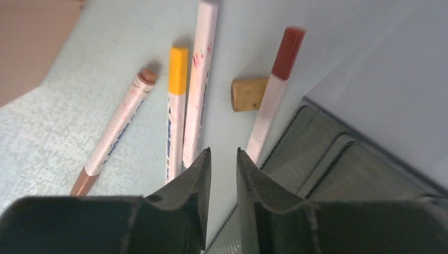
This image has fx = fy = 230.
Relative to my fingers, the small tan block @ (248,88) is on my right.
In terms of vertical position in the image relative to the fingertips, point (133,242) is further down.
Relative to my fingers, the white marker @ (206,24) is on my left.
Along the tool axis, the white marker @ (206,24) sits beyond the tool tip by 6.0 cm.
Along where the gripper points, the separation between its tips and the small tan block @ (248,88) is 4.4 cm.
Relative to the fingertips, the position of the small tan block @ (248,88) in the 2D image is higher.
